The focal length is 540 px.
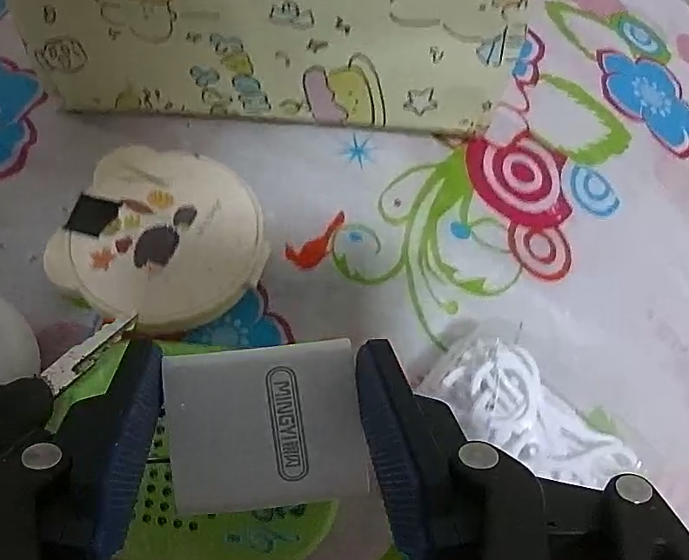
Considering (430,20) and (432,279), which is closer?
(430,20)

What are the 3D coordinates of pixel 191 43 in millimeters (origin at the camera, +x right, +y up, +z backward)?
(-54, 86, -176)

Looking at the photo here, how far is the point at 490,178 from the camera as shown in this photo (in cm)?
22.3

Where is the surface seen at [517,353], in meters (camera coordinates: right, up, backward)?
(0.056, -0.024, -0.167)

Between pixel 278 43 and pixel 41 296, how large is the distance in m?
0.13

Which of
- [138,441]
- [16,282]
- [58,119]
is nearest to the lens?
[138,441]

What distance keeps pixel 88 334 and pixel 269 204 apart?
0.275 feet

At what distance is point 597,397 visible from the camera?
18.3 cm

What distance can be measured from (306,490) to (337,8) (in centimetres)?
14.7

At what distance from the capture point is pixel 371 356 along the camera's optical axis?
0.11 metres

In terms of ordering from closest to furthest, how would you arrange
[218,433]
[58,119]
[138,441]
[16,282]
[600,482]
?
[138,441], [218,433], [600,482], [16,282], [58,119]

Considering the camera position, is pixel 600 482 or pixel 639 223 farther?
pixel 639 223

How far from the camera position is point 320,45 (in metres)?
0.18

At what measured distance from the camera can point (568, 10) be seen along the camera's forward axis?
29.9 centimetres

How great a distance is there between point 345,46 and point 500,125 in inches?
3.77

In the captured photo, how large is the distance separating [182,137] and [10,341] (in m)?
0.11

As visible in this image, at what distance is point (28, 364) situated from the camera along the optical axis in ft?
0.49

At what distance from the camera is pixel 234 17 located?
0.541ft

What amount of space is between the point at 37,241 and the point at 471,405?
16.9 centimetres

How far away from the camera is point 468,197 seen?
21.7 cm

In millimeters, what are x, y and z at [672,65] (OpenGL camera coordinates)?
(228, 133, -291)

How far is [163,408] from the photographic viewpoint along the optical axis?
11.5 centimetres
